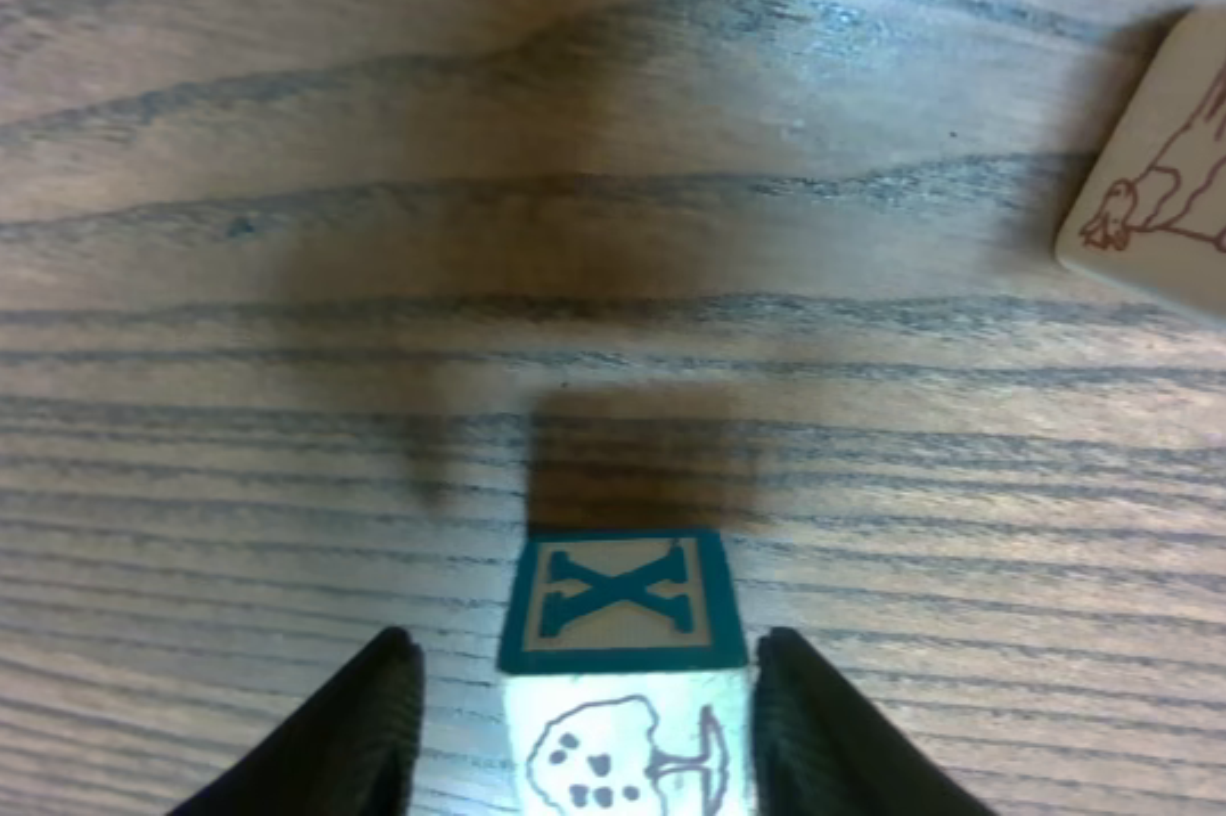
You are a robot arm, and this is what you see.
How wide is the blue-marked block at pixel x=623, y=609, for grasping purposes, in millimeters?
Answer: Approx. 29 mm
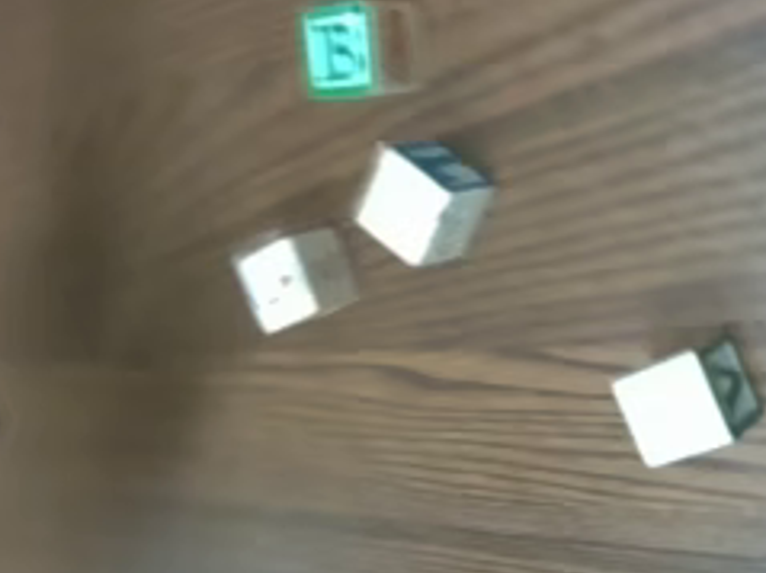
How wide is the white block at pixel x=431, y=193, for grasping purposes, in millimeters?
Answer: Approx. 41 mm
